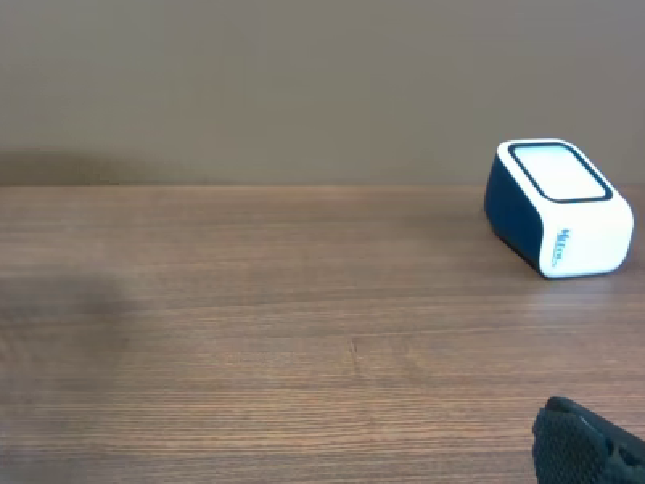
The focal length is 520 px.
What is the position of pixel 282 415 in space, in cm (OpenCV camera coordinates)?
(-2.5, 10.5, 31.6)

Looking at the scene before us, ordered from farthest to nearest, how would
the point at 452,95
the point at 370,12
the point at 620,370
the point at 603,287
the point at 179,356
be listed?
the point at 452,95
the point at 370,12
the point at 603,287
the point at 620,370
the point at 179,356

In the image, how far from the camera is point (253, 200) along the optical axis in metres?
0.584

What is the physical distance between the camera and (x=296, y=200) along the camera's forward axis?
0.590 metres

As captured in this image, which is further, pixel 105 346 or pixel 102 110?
pixel 102 110

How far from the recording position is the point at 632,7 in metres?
0.581

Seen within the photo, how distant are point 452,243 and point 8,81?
49.9 centimetres

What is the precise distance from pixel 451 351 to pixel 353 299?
0.087 metres

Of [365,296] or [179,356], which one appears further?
[365,296]

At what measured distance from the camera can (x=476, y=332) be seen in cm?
40.3

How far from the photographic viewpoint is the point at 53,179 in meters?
0.594

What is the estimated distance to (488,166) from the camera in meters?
0.652

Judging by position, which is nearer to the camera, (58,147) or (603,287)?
(603,287)

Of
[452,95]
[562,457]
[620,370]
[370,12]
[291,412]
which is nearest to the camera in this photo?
[562,457]

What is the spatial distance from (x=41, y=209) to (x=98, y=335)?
0.241 metres

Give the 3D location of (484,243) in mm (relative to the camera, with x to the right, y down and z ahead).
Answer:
(157, 2, 529)

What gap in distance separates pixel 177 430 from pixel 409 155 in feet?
1.443

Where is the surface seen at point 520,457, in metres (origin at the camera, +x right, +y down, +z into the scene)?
(0.111, 0.122, 0.305)

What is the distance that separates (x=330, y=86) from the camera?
1.911 feet

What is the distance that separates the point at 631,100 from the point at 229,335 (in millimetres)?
543

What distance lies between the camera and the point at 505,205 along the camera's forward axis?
0.507 meters

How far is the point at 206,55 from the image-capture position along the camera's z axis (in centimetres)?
54.9

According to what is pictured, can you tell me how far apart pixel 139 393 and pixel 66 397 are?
45 millimetres
